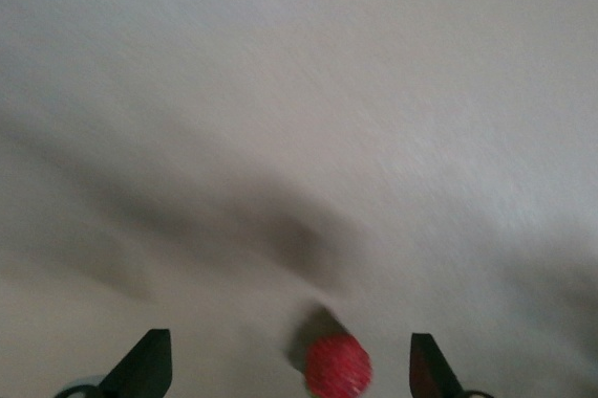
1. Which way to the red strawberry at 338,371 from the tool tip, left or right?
I'd say right.
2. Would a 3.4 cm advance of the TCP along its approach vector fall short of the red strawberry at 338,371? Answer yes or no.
no
